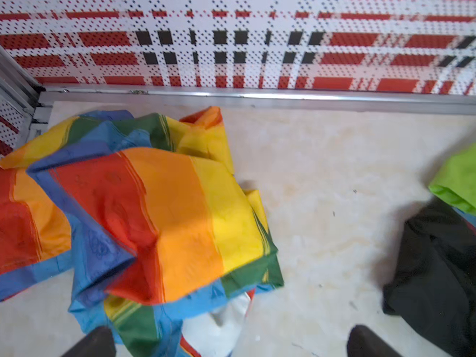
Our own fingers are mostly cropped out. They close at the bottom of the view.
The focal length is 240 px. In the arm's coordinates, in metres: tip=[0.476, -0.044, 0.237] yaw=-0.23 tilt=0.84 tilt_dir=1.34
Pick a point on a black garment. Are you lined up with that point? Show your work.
Black garment: at (443, 292)
Spot straight below the gripper: (227, 319)
Gap right in the picture ≈ 0.239 m
Gap up in the picture ≈ 0.023 m
Picture right, in the arm's axes = (cos(yaw), sin(yaw)) = (cos(-0.23), sin(-0.23)) = (0.974, -0.228)
Picture up, in the arm's axes = (-sin(yaw), cos(yaw)) = (0.228, 0.974)
Move = gap right × picture right + gap up × picture up = 0.239 × (0.974, -0.228) + 0.023 × (0.228, 0.974) = (0.238, -0.032) m
Target = tip + move = (0.476, -0.044) + (0.238, -0.032) = (0.714, -0.076) m
Length of the move = √(0.238² + (-0.032)²) = 0.240 m
Lined up (within 0.02 m)? 0.240 ≥ 0.02, so no
